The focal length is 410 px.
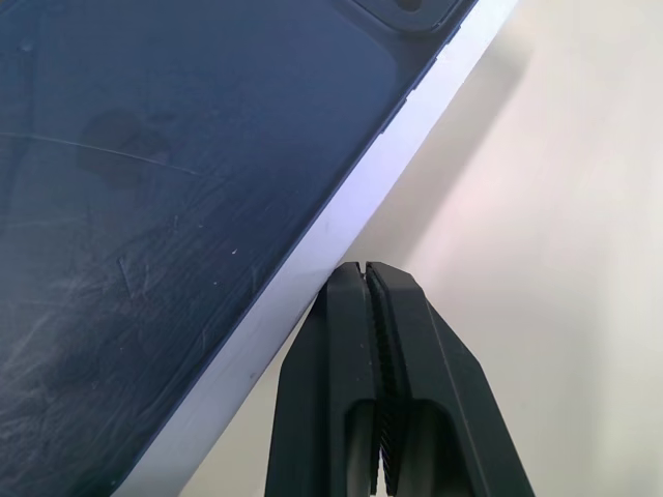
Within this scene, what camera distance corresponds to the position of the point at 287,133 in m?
0.103

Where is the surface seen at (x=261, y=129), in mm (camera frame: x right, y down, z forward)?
(-16, -29, 101)

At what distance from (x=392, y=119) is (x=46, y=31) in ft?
0.276

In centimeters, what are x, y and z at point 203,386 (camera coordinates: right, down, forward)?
(-2.3, 2.5, 7.5)

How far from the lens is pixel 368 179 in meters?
0.091

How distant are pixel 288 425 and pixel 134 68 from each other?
89mm

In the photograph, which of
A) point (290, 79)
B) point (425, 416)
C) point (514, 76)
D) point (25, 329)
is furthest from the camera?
point (514, 76)

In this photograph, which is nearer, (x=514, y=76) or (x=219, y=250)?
(x=219, y=250)

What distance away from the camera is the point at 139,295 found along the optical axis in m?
0.087

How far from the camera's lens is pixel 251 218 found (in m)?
0.096

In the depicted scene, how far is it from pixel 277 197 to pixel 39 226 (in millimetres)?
52

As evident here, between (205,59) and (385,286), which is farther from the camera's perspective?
(205,59)

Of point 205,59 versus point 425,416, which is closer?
point 425,416

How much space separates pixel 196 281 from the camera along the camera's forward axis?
9.0 cm

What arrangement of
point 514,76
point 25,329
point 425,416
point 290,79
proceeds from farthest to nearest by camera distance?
1. point 514,76
2. point 290,79
3. point 25,329
4. point 425,416

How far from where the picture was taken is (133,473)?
6.9 centimetres

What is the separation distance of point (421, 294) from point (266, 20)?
82 mm

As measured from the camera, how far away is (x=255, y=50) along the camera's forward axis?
0.104 meters

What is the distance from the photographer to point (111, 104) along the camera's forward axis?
0.313 feet

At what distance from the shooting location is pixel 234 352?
0.077 meters

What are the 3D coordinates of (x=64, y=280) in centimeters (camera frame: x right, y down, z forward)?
(-5.5, 0.7, 8.5)

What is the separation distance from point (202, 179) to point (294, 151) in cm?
2.3

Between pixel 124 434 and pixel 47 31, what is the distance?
0.093 meters
